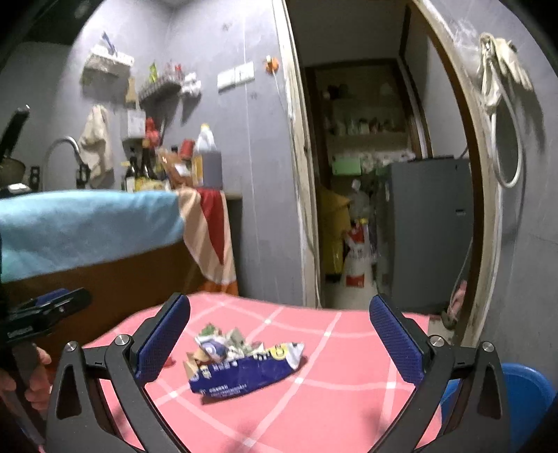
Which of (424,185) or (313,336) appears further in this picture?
(424,185)

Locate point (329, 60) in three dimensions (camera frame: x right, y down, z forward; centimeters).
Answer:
(52.2, -172.6, 158.7)

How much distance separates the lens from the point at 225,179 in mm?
787

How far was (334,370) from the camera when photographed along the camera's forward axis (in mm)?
210

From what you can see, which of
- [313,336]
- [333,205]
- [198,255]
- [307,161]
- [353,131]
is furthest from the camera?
[353,131]

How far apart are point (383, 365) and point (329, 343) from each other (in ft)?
0.318

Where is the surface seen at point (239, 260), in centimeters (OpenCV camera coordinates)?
(-14.6, 11.0, 81.6)

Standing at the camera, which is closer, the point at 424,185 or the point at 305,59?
the point at 424,185

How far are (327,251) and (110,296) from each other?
1515 mm

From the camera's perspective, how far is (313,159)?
2.501 ft

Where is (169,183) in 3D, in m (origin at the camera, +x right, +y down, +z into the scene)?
(-0.382, -0.173, 0.683)

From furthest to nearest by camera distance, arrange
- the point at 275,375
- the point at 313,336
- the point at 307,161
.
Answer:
the point at 307,161
the point at 313,336
the point at 275,375

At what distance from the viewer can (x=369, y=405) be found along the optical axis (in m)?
0.137

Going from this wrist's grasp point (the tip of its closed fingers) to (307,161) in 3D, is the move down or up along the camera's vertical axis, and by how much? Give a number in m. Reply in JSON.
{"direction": "up", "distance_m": 0.274}

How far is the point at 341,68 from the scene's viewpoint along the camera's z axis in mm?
1610

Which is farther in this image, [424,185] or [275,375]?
[424,185]

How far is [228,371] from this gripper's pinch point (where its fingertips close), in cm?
14.2

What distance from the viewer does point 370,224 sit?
152.8 centimetres

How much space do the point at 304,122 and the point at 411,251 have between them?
0.771 metres

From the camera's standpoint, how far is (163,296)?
0.435 m

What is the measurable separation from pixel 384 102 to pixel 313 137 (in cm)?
141.2

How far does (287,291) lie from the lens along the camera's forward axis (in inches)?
30.45

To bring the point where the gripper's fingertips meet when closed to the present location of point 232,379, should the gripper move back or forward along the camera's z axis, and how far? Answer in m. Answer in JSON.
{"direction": "forward", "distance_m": 0.059}

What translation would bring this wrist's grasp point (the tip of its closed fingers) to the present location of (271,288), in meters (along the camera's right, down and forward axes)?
(-0.023, 0.176, 0.662)

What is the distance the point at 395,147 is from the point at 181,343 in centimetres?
203.7

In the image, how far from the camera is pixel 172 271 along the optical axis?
1.509 ft

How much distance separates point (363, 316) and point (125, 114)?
1143mm
